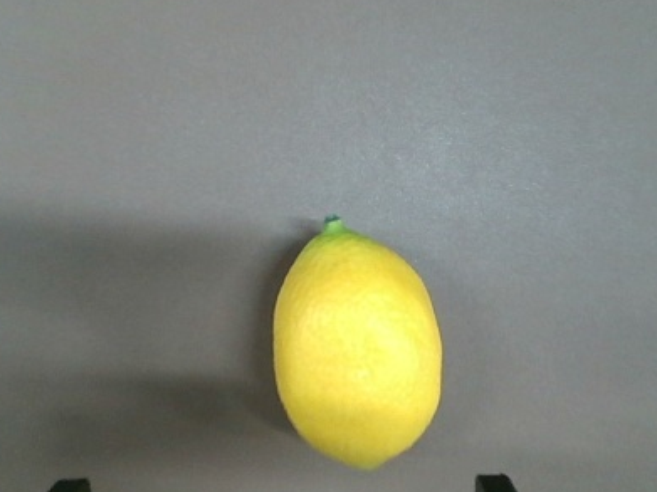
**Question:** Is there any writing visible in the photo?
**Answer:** No, there isn't any.

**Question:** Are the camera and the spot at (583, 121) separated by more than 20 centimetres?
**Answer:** Yep.

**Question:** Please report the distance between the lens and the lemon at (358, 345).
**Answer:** 20.8 centimetres.

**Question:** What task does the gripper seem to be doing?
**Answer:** It seems to be getting into position to pick up a lemon from a grey surface.

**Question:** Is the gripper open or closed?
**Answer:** The gripper is open, with its two dark fingertips far apart.

